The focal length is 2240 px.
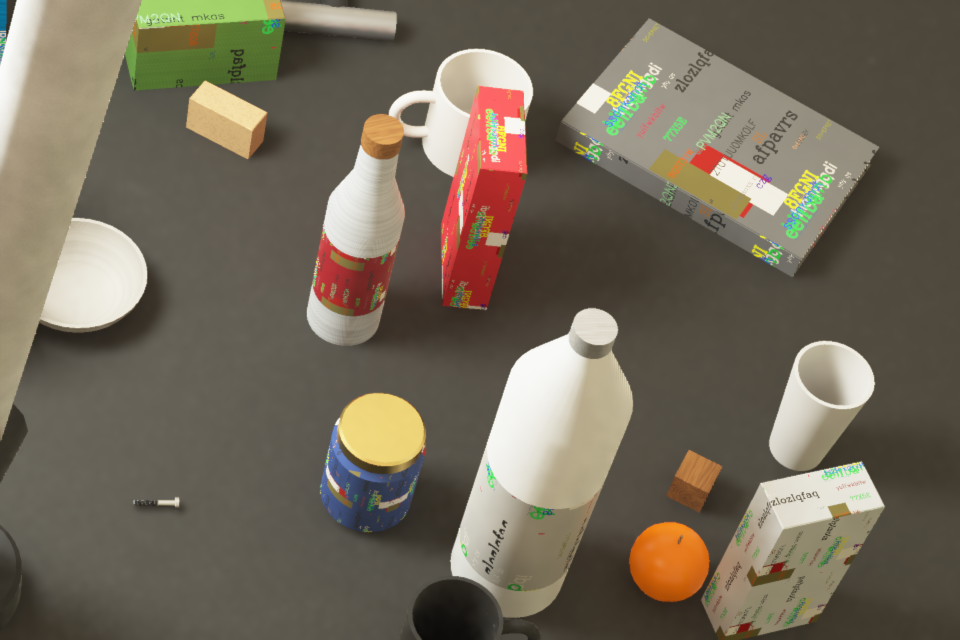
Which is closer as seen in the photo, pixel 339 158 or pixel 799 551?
pixel 799 551

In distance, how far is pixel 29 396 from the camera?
1.737 metres

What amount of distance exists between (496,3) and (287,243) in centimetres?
36.2

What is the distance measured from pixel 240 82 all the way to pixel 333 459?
0.446 metres

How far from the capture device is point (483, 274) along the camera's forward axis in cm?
183.0

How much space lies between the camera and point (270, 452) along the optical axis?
1746 millimetres

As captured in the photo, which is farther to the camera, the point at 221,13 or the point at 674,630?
the point at 221,13

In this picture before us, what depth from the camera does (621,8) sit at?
6.940 ft

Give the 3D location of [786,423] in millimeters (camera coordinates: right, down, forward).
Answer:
(245, 83, 1790)

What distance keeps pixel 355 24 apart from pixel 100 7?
0.936m

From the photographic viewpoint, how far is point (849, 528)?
63.76 inches

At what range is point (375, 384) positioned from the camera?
1.803 meters

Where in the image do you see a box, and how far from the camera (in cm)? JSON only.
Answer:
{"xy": [791, 551], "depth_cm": 161.8}

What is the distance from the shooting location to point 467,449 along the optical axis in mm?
1781

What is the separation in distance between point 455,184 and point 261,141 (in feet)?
0.626

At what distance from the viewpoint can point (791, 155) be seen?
78.88 inches

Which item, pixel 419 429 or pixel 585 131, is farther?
pixel 585 131

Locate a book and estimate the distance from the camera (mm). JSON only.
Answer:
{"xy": [718, 146], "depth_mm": 1994}

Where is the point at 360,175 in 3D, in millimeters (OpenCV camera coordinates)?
(-90, -108, 1683)
